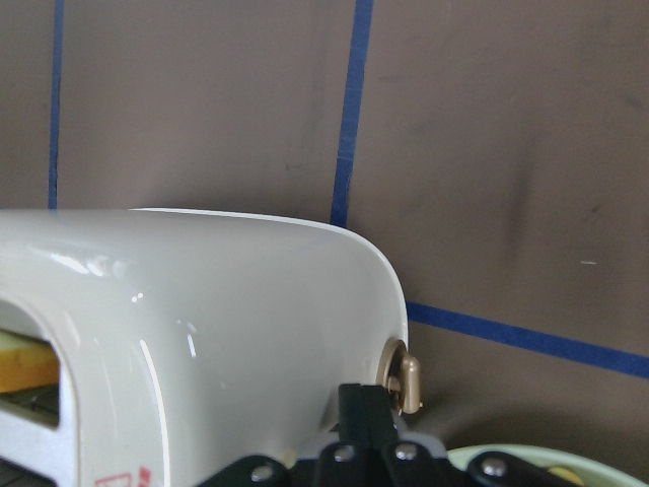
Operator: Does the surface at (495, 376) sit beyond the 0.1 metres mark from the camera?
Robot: yes
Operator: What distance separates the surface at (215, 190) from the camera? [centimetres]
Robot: about 30.1 centimetres
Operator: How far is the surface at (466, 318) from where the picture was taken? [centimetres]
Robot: about 24.1 centimetres
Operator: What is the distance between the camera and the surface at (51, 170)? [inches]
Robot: about 14.5 inches
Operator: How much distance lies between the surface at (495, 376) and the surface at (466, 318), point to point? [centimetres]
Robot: about 3.2 centimetres
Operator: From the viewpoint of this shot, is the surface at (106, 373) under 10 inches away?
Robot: yes
